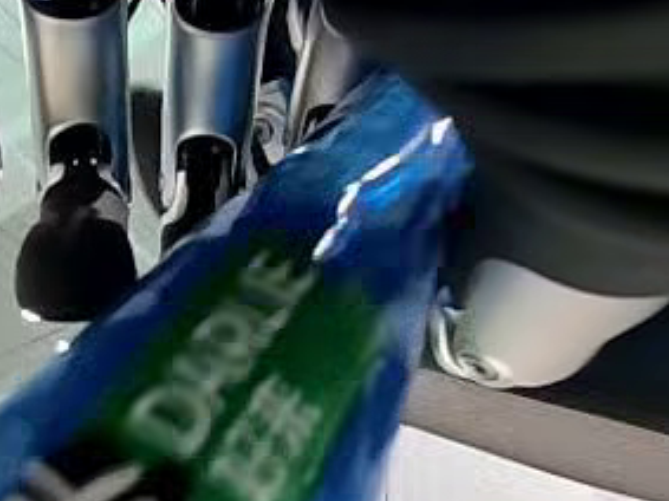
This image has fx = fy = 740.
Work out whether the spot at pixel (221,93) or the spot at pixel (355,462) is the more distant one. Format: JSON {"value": "spot at pixel (221,93)"}
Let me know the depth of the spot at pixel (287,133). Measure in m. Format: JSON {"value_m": 0.156}
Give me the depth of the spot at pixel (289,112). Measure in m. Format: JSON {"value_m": 0.160}
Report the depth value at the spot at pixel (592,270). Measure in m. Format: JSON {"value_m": 0.078}
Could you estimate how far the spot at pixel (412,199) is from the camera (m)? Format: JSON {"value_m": 0.094}
